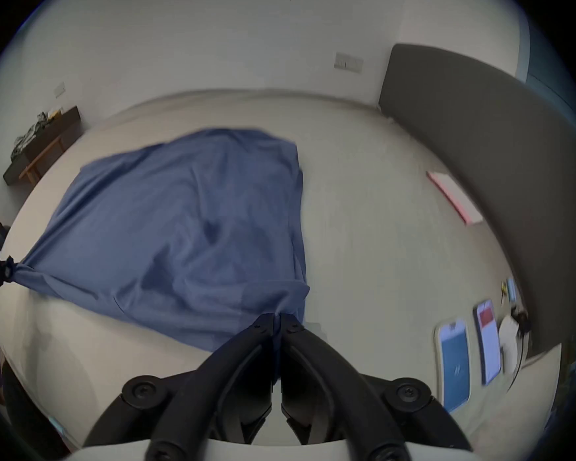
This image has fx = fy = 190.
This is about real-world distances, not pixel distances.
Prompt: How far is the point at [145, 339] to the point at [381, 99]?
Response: Roughly 1459 millimetres

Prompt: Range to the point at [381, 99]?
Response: Roughly 919 millimetres

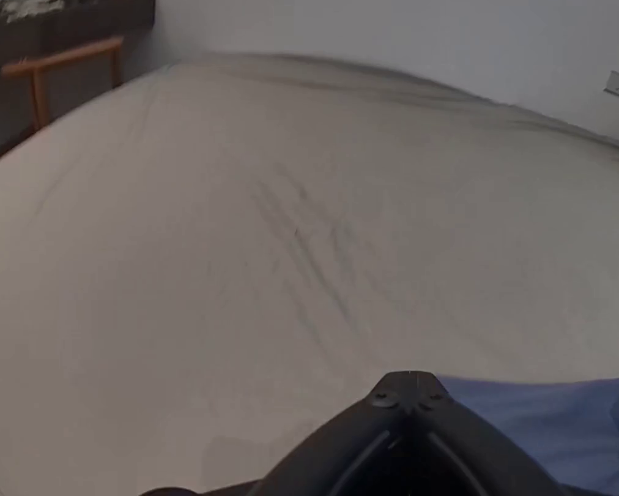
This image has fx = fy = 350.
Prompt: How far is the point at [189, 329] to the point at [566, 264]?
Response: Roughly 499 millimetres

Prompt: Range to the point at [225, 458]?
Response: Roughly 231 millimetres

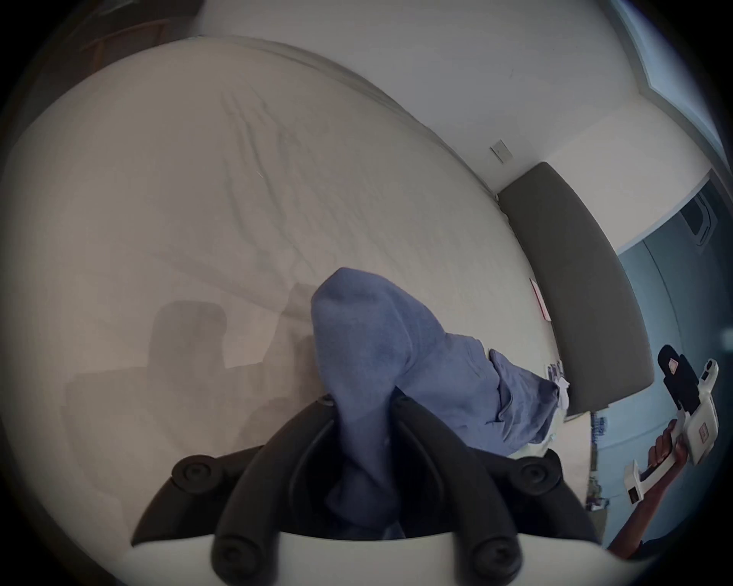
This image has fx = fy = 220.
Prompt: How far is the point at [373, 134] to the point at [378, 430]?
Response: Roughly 510 millimetres

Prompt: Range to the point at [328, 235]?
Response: Roughly 194 millimetres

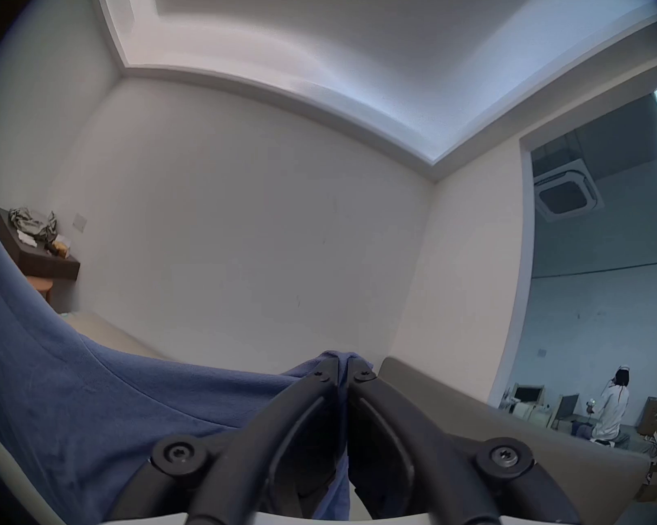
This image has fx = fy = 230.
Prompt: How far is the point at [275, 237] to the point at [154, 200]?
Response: Roughly 887 millimetres

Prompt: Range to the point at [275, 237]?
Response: Roughly 1370 millimetres

